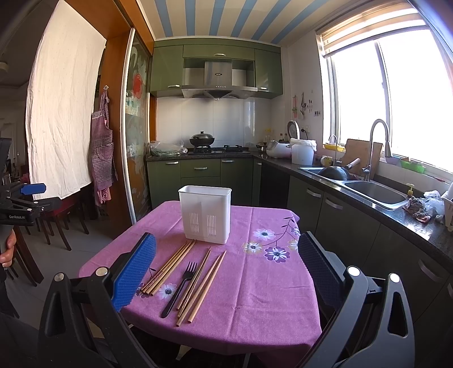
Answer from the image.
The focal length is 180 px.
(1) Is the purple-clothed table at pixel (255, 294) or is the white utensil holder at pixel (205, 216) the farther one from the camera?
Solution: the white utensil holder
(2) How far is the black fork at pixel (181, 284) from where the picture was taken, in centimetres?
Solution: about 33.5 centimetres
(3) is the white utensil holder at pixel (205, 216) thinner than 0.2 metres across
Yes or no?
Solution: yes
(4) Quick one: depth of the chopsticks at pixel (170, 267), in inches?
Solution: about 15.3 inches
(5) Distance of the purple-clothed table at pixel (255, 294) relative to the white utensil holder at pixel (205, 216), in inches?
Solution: about 9.8 inches
